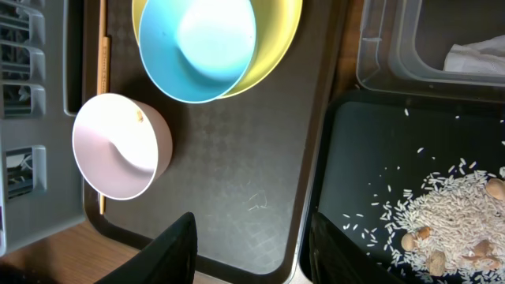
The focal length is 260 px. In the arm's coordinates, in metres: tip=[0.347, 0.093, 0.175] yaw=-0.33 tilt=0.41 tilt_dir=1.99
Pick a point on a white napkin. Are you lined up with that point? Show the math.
White napkin: pixel (477, 57)
Going straight down, the gripper lands at: (300, 153)
Offset right in the picture ≈ 0.133 m
Offset up in the picture ≈ 0.086 m
Picture right, in the arm's axes = (cos(yaw), sin(yaw)) = (cos(-0.33), sin(-0.33)) = (0.946, -0.324)
Picture up, in the arm's axes = (-sin(yaw), cos(yaw)) = (0.324, 0.946)
Move = offset right × picture right + offset up × picture up = 0.133 × (0.946, -0.324) + 0.086 × (0.324, 0.946) = (0.154, 0.038) m
Target = tip + move = (0.347, 0.093) + (0.154, 0.038) = (0.501, 0.131) m
Distance to move = √(0.154² + 0.038²) = 0.159 m
Lined up (within 0.02 m)? 0.159 ≥ 0.02, so no
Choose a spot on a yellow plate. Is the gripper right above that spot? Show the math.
Yellow plate: pixel (278, 13)
Going straight down, the gripper lands at: (300, 153)
Offset right in the picture ≈ -0.025 m
Offset up in the picture ≈ 0.138 m
Picture right, in the arm's axes = (cos(yaw), sin(yaw)) = (cos(-0.33), sin(-0.33)) = (0.946, -0.324)
Picture up, in the arm's axes = (-sin(yaw), cos(yaw)) = (0.324, 0.946)
Move = offset right × picture right + offset up × picture up = -0.025 × (0.946, -0.324) + 0.138 × (0.324, 0.946) = (0.021, 0.139) m
Target = tip + move = (0.347, 0.093) + (0.021, 0.139) = (0.368, 0.232) m
Distance to move = √(0.021² + 0.139²) = 0.141 m
Lined up (within 0.02 m)? 0.141 ≥ 0.02, so no
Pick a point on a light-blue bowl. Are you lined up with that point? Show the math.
Light-blue bowl: pixel (197, 32)
Going straight down, the gripper lands at: (300, 153)
Offset right in the picture ≈ -0.113 m
Offset up in the picture ≈ 0.127 m
Picture right, in the arm's axes = (cos(yaw), sin(yaw)) = (cos(-0.33), sin(-0.33)) = (0.946, -0.324)
Picture up, in the arm's axes = (-sin(yaw), cos(yaw)) = (0.324, 0.946)
Move = offset right × picture right + offset up × picture up = -0.113 × (0.946, -0.324) + 0.127 × (0.324, 0.946) = (-0.066, 0.157) m
Target = tip + move = (0.347, 0.093) + (-0.066, 0.157) = (0.281, 0.250) m
Distance to move = √((-0.066)² + 0.157²) = 0.170 m
Lined up (within 0.02 m)? 0.170 ≥ 0.02, so no
